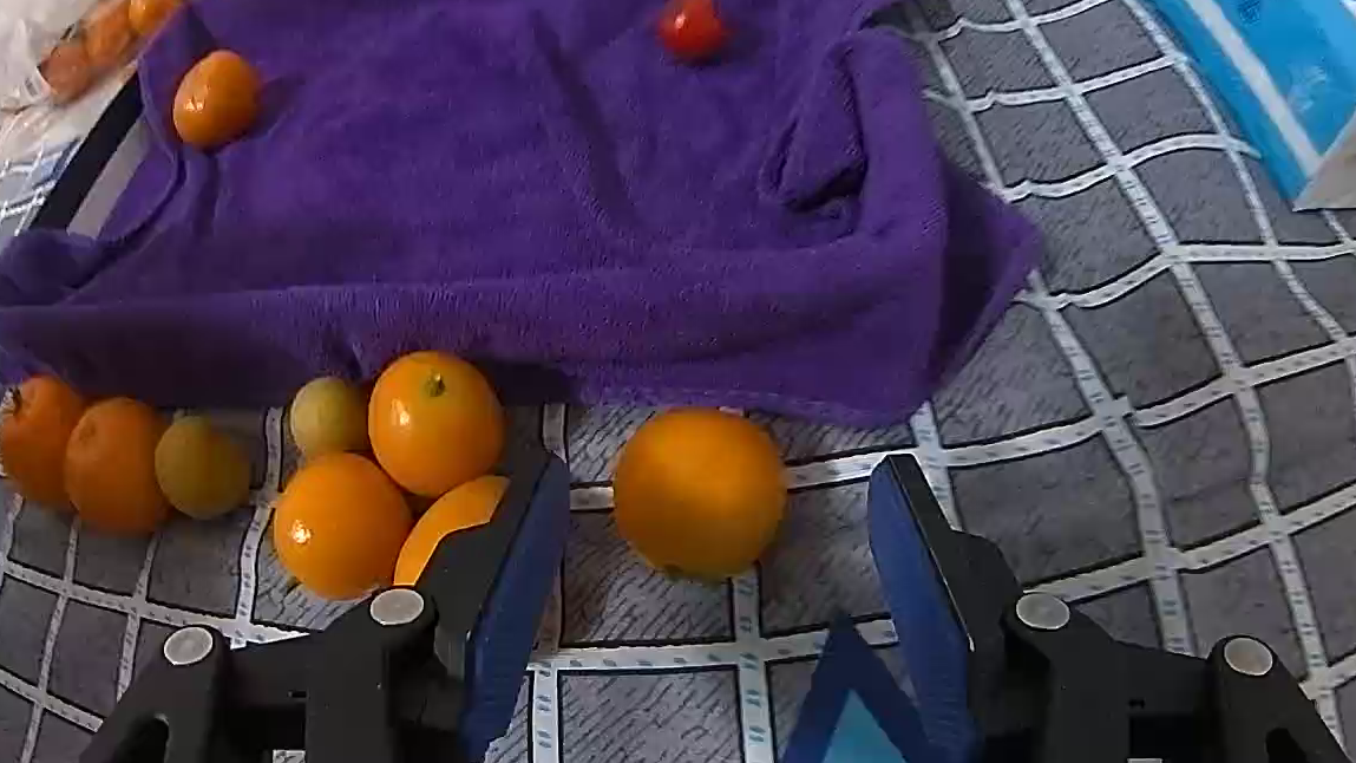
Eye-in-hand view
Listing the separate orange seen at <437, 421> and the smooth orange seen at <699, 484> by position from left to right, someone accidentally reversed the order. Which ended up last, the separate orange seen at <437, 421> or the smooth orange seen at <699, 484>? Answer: The separate orange.
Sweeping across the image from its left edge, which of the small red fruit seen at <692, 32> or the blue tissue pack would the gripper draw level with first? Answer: The small red fruit.
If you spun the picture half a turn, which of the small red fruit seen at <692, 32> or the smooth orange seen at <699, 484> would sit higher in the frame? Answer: The smooth orange.
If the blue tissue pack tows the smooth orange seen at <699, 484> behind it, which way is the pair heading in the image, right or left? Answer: Right.
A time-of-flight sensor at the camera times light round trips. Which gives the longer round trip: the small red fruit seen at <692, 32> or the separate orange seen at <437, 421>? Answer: The small red fruit.
